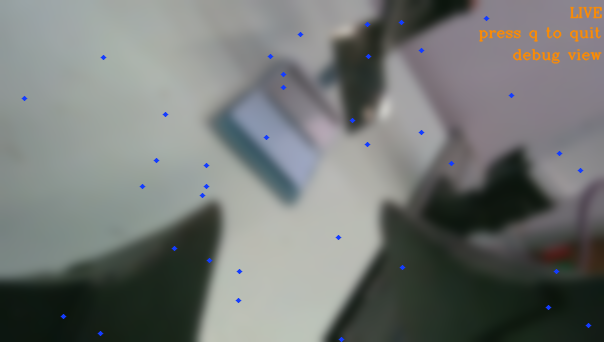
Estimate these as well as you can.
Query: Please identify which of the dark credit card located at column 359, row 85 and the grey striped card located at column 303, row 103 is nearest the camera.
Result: the dark credit card
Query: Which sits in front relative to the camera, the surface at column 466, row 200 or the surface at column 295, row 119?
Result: the surface at column 295, row 119
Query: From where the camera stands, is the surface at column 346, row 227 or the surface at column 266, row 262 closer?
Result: the surface at column 266, row 262
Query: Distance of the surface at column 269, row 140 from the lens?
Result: ~287 mm
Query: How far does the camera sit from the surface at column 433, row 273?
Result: ~90 mm
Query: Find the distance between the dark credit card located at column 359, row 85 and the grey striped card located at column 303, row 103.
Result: ~86 mm
